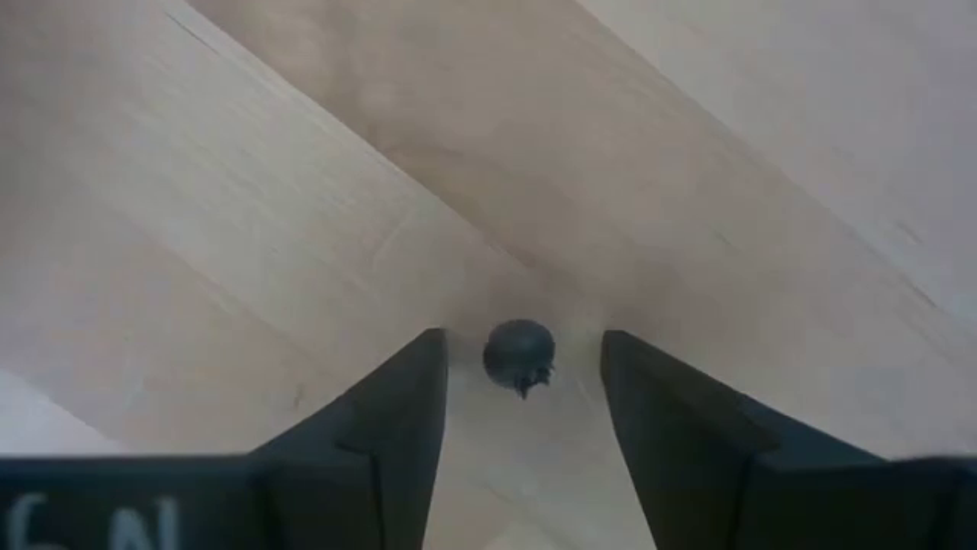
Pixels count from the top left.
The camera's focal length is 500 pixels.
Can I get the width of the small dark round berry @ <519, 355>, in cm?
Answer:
Just about 1.5 centimetres.
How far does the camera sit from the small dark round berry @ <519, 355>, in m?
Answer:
0.100 metres from the camera.
